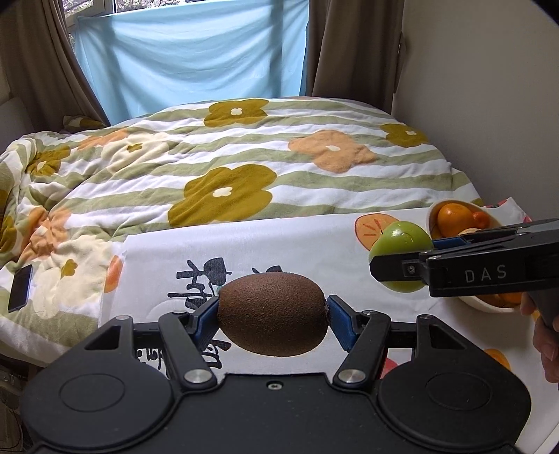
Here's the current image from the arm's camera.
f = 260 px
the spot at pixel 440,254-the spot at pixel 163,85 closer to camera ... spot at pixel 440,254
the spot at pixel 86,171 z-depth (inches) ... 29.2
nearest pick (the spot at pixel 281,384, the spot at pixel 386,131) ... spot at pixel 281,384
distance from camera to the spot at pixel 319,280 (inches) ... 11.1
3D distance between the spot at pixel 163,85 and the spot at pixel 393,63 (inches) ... 50.9
